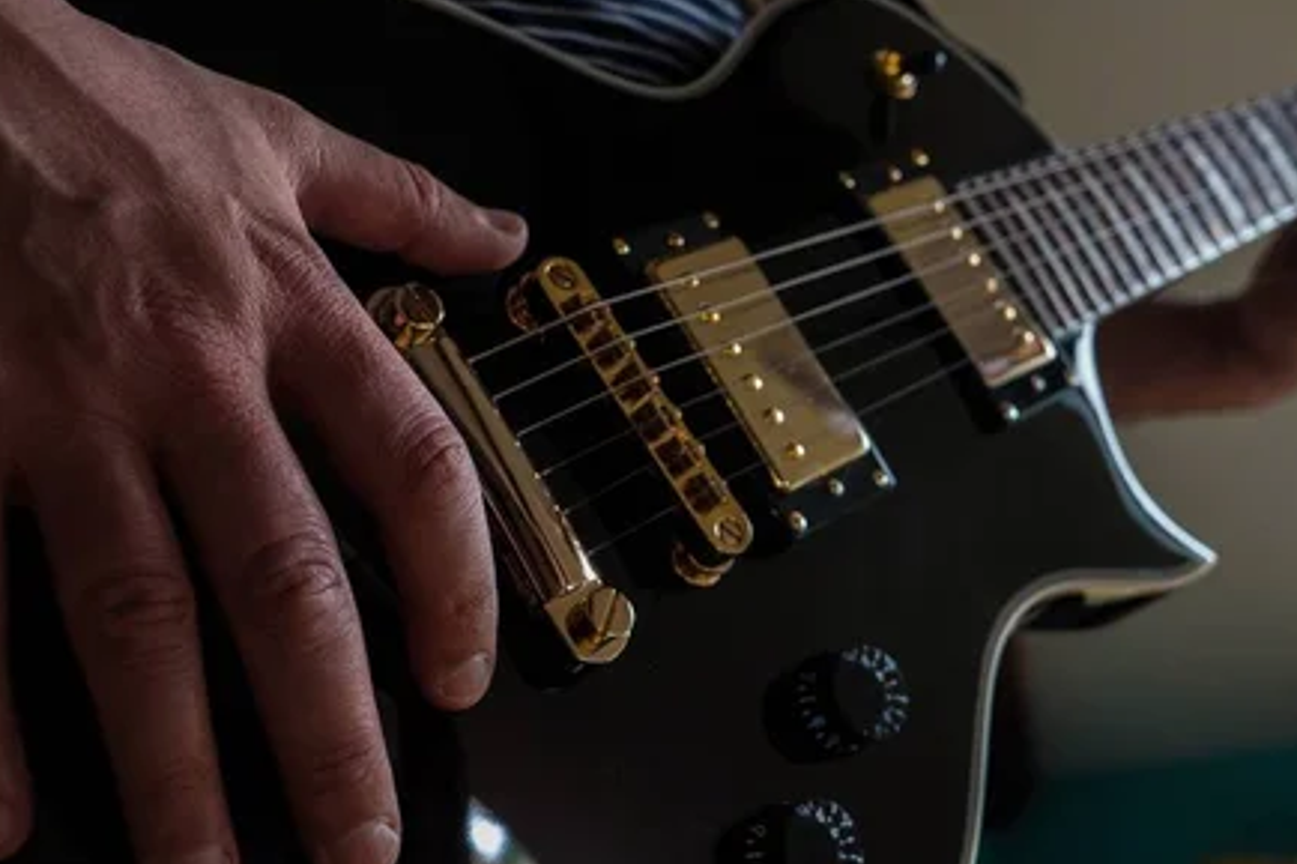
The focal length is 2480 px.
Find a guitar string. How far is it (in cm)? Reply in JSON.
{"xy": [957, 195], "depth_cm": 82.1}
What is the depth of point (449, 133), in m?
0.703
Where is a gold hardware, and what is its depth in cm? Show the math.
Pixel: (509, 485)
Edge pixels: (392, 288), (611, 659)
Size in the image = √((611 - 392)² + (659 - 288)²) = 431 px
True size ≈ 11.2 cm
Distance from the camera = focal length · true size / size in the image = 2480 · 11.2 / 431 = 64.4 cm
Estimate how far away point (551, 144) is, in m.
0.720
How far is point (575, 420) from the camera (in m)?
0.673
